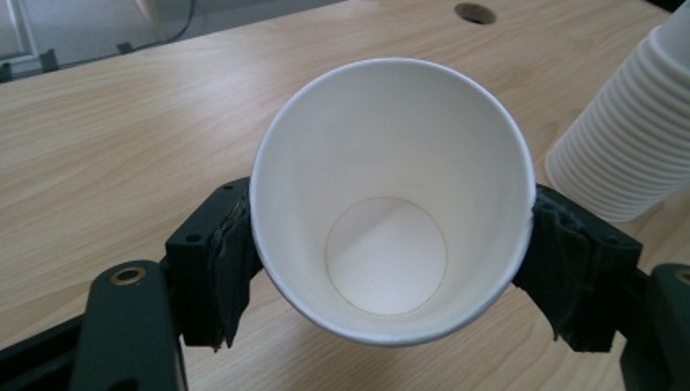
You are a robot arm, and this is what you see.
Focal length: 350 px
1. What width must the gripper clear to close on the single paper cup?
approx. 0.069 meters
